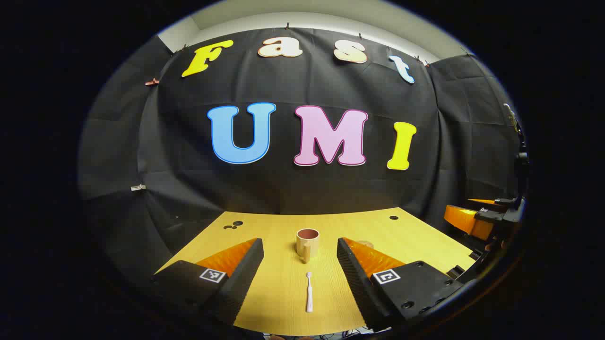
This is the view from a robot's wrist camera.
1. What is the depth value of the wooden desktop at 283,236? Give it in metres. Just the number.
0.590
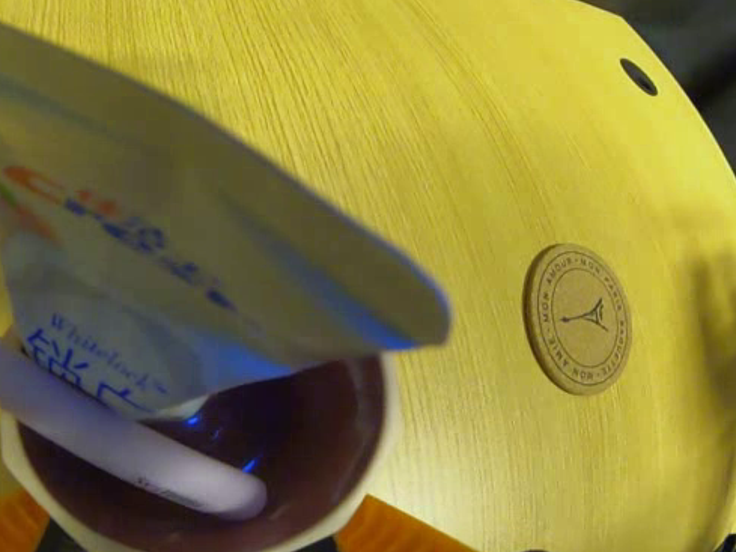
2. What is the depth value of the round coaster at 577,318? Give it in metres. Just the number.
0.260
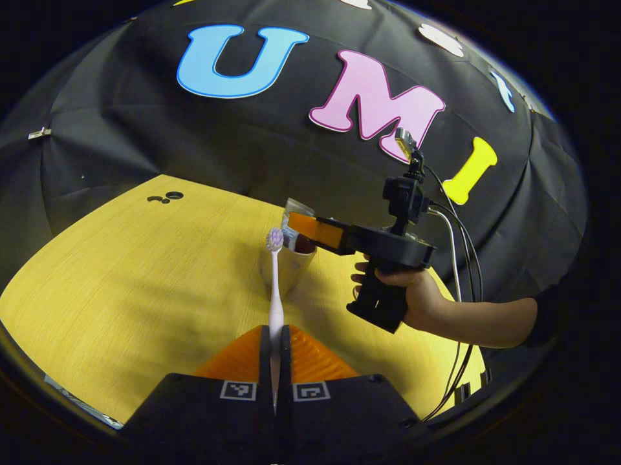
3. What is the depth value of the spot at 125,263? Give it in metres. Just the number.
0.244
